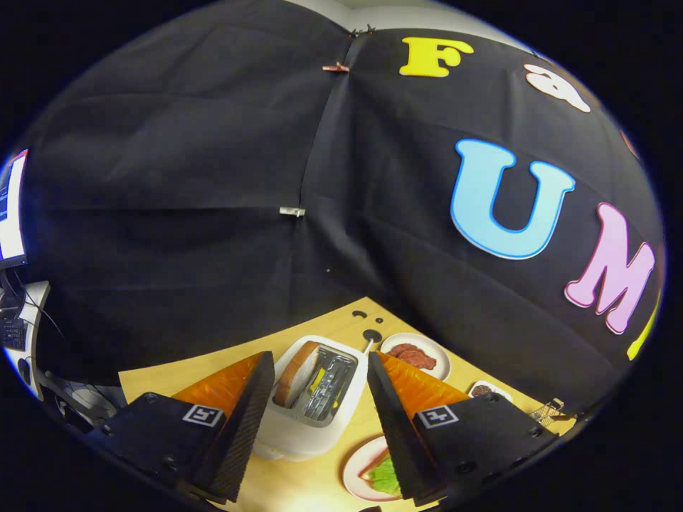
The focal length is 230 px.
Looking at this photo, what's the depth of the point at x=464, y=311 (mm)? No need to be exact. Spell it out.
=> Five hundred seventy-nine millimetres
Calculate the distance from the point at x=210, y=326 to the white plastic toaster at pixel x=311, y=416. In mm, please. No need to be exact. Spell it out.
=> Eight hundred fourteen millimetres
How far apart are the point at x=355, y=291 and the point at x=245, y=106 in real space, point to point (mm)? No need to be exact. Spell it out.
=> Eight hundred sixty-one millimetres
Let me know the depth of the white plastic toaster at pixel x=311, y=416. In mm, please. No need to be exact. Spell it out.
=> Two hundred eight millimetres
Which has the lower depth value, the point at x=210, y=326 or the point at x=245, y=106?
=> The point at x=245, y=106
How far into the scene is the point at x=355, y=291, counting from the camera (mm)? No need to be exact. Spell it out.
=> Eight hundred seventy-eight millimetres
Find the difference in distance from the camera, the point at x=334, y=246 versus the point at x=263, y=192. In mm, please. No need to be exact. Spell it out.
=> One hundred sixteen millimetres
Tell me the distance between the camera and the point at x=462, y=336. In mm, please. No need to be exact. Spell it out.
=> Five hundred eighty-five millimetres
